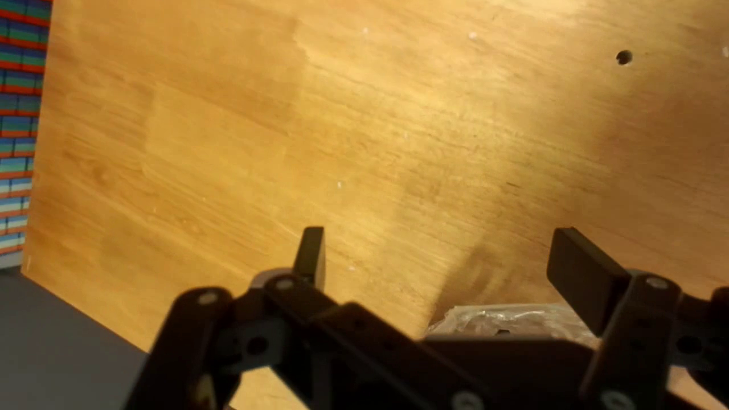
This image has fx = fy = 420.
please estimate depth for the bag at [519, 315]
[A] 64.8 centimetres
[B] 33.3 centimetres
[B]

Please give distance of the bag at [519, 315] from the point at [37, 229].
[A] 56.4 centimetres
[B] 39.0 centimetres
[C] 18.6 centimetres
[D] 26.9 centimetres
[A]

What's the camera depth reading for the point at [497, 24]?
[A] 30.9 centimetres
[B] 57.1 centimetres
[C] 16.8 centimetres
[A]

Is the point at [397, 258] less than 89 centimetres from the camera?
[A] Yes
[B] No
[A]

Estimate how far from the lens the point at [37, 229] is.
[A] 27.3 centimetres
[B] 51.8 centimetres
[B]

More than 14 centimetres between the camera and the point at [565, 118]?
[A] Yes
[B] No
[A]

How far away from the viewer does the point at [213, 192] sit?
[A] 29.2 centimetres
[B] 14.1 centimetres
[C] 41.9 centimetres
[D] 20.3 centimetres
[C]

